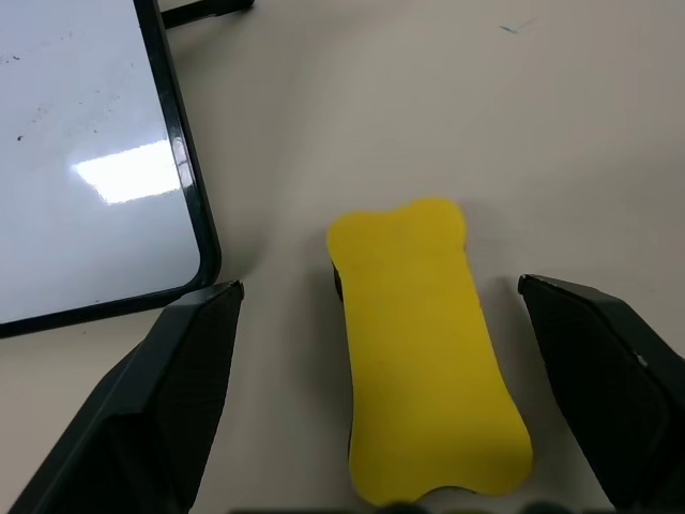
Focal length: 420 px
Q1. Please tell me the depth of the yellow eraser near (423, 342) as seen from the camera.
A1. 92 millimeters

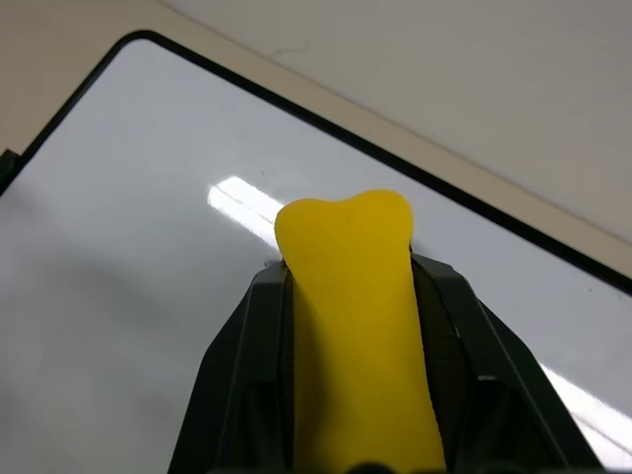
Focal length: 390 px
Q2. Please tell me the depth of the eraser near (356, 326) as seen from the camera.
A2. 85 millimeters

